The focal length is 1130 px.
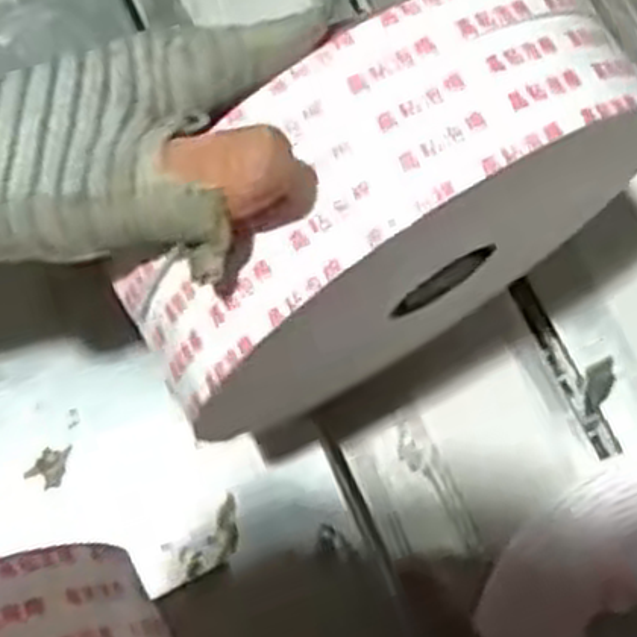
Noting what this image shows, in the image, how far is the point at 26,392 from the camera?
44.3 centimetres

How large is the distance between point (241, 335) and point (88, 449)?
0.551 feet

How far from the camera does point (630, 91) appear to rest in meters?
0.30

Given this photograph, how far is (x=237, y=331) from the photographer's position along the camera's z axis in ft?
0.98

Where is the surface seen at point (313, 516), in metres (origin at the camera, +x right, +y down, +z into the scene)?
(-0.002, 0.072, 0.428)

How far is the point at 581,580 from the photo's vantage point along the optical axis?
16.22 inches

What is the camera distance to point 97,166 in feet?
0.93

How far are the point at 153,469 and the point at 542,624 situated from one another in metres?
0.15

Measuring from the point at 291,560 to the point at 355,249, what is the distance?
18.0cm

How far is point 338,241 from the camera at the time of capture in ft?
0.92

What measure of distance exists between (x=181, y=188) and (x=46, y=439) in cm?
20.1

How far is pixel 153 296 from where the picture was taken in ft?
1.05

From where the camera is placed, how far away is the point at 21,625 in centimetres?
28.4

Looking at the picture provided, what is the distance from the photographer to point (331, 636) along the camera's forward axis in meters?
0.41

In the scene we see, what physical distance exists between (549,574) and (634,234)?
0.496 ft

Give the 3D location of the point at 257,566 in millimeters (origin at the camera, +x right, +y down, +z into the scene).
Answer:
(-22, 89, 425)

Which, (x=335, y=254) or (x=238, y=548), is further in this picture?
(x=238, y=548)

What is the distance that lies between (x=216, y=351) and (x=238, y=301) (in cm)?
1.7

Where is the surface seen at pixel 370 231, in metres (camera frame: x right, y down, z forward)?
(0.013, -0.022, 0.278)
